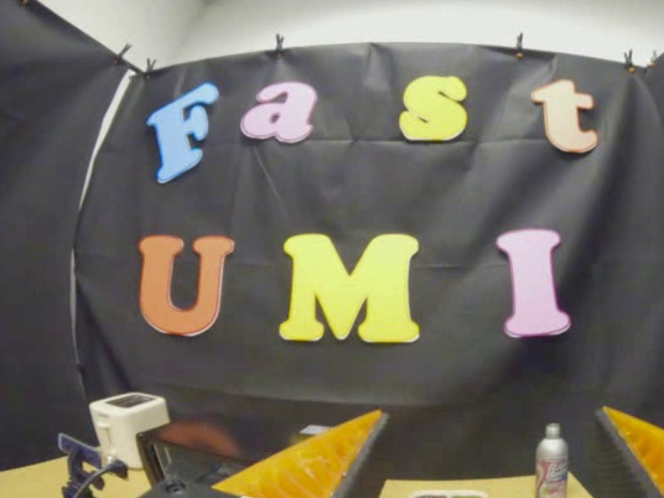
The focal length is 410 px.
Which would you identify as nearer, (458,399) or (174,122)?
(458,399)

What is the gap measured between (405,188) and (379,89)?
38.2 centimetres

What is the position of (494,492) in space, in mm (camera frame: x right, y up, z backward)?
(283, -580, -637)

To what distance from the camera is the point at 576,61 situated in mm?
1020

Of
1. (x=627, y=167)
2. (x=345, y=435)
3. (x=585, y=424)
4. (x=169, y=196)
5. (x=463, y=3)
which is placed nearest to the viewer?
(x=345, y=435)

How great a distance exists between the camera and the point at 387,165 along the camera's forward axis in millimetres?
1103

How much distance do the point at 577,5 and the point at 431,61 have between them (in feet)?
4.044

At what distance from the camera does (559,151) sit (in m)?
0.972

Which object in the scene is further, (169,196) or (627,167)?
(169,196)

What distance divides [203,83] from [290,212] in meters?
0.663

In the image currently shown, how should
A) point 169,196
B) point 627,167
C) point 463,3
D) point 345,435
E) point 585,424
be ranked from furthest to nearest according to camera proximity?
point 463,3 > point 169,196 > point 627,167 > point 585,424 > point 345,435

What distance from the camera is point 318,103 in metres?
1.180

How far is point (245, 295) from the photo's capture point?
1.086 meters

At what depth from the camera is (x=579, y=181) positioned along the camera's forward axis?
934 millimetres

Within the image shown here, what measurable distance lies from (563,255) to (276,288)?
30.30 inches

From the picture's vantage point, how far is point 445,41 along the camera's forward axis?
3.786ft

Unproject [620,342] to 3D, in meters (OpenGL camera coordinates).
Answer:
(0.732, -0.287, -0.816)

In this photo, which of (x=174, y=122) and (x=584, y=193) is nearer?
(x=584, y=193)

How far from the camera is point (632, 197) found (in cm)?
88.0

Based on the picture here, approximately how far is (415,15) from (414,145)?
1024 mm

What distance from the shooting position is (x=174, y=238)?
114.9 centimetres

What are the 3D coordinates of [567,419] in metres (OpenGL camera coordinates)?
(0.569, -0.511, -0.808)

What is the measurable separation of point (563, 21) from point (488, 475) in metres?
2.171
